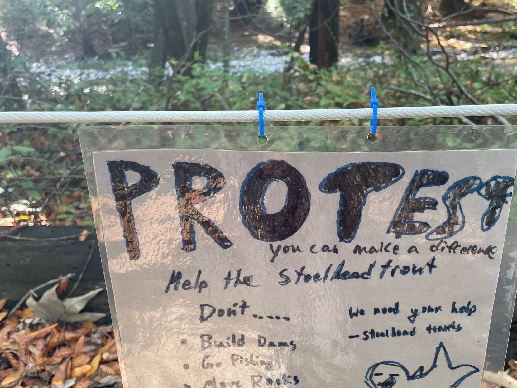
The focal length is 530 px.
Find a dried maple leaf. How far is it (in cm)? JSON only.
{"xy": [63, 307], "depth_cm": 60.2}
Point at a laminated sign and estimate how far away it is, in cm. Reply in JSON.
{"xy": [312, 264], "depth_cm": 38.9}
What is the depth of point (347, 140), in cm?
35.4
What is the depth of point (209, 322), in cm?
41.0
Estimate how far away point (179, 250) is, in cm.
38.6
